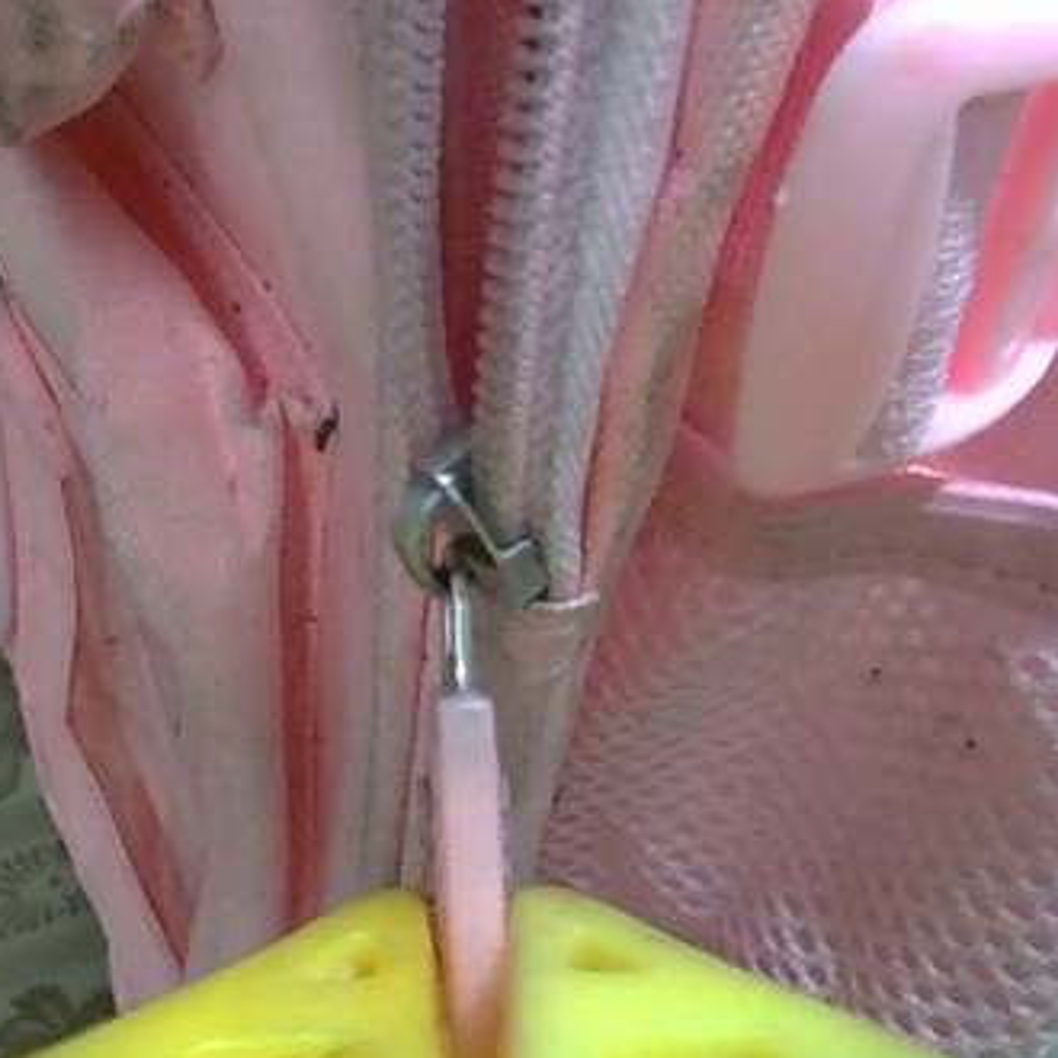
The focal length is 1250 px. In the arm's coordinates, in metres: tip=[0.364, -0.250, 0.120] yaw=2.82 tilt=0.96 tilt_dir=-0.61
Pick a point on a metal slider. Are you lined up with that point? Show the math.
Metal slider: pixel (463, 524)
Going straight down, the gripper lands at: (801, 827)
Error right in the picture ~ -0.009 m
Error up in the picture ~ 0.032 m
Picture right, in the arm's axes = (cos(yaw), sin(yaw)) = (cos(2.82), sin(2.82)) = (-0.949, 0.316)
Picture up, in the arm's axes = (-sin(yaw), cos(yaw)) = (-0.316, -0.949)
Move = error right * picture right + error up * picture up = -0.009 * (-0.949, 0.316) + 0.032 * (-0.316, -0.949) = (-0.002, -0.033) m
Goal = tip + move = (0.364, -0.250) + (-0.002, -0.033) = (0.362, -0.283) m
Length of the move = sqrt((-0.002)**2 + (-0.033)**2) = 0.033 m
Lined up (within 0.02 m)? 0.033 >= 0.02, so no
